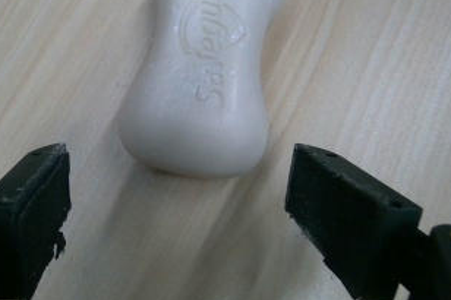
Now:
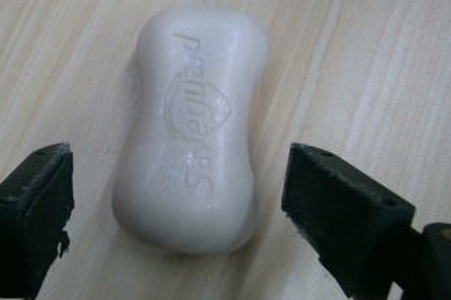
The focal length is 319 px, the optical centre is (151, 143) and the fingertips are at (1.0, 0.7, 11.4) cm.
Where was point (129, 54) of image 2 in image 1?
out of view
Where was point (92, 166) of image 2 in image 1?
[101, 98]
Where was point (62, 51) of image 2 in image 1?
out of view
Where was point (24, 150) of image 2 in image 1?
[33, 81]
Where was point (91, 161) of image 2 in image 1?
[99, 93]
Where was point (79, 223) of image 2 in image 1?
[84, 152]
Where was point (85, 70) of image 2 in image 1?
[99, 8]
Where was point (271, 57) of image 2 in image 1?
[287, 3]
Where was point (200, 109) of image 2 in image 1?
[215, 29]
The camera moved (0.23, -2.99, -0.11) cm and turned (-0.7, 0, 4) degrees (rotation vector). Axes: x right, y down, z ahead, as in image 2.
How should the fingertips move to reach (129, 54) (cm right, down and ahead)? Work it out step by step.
Match in image 1: out of view, so can't triangulate
Depth by eye ≈ 15.1 cm
Right of the camera = (x − centre x) × depth ÷ focal length = (129 − 151) × 15.1 ÷ 319 = -1.0 cm
Down from the camera = (y − centre y) × depth ÷ focal length = (54 − 143) × 15.1 ÷ 319 = -4.2 cm
Offset = (right, down, depth) − fingertips = (-1.0, -4.2, 15.1) − (1.0, 0.7, 11.4) = (-2.0, -4.9, 3.7) cm
Would closing now pinch that exact spot? no
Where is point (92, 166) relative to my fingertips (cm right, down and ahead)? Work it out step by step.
Match in image 1: (101, 98)
Lens distortion: small
Without the rotation = (101, 98) rotated by (0.7, 0, -4) degrees = (98, 98)
Parallax in y = 98 − 166 = -68 px
Pixels from centre = 98 − 143 = -45 px
Depth = (focal length × move down − pixels from centre × move ahead) ÷ parallax = (319 × (-2.99) − (-45) × (-0.11)) ÷ (-68) = (-953.81 − 4.95) ÷ (-68) = -958.76 ÷ (-68) = 14.1 cm
Right of the camera = (x − centre x) × depth ÷ focal length = (92 − 151) × 14.1 ÷ 319 = -2.6 cm
Down from the camera = (y − centre y) × depth ÷ focal length = (166 − 143) × 14.1 ÷ 319 = 1.0 cm
Offset = (right, down, depth) − fingertips = (-2.6, 1.0, 14.1) − (1.0, 0.7, 11.4) = (-3.6, 0.3, 2.7) cm
Would closing now pinch that exact spot? no
